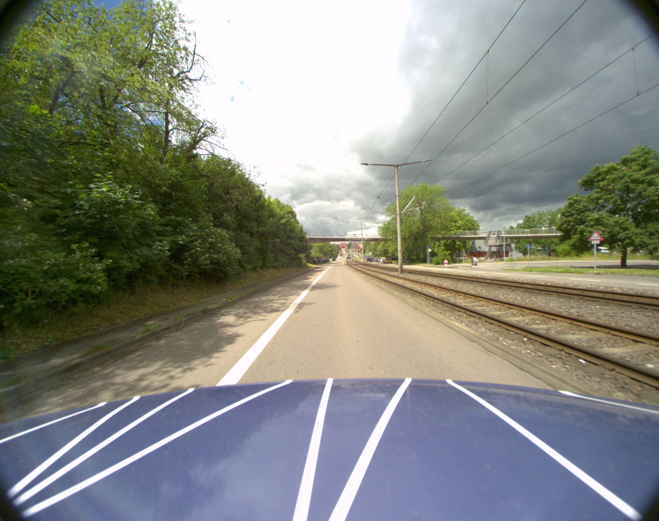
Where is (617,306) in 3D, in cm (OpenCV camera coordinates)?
(763, 114, 616)

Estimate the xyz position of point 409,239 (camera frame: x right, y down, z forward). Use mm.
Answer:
(17590, -5203, 51515)

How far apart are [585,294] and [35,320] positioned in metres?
15.3

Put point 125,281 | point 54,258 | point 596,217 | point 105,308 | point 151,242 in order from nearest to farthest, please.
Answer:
point 54,258 < point 105,308 < point 125,281 < point 151,242 < point 596,217

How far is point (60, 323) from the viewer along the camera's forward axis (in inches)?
200

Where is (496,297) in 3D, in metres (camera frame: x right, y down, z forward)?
(6.10, 1.26, 8.53)

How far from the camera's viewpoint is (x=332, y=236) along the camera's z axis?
203ft

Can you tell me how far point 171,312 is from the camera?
7.61 metres

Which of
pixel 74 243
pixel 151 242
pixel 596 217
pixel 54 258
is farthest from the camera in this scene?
pixel 596 217

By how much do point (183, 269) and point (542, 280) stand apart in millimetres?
18464

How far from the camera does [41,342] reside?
14.5 feet

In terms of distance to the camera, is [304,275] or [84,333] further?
[304,275]

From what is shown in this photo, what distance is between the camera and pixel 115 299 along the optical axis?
6.56 metres

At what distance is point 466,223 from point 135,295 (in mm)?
83791

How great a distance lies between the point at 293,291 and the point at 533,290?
11.4m

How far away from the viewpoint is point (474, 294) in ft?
31.0

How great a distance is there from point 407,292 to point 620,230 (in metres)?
25.3

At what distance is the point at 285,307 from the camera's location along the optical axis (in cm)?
851

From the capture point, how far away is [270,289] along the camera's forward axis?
14163 mm

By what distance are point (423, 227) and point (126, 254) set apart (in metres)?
56.4

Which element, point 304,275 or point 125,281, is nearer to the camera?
point 125,281

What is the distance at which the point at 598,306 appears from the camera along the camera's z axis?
6546 mm
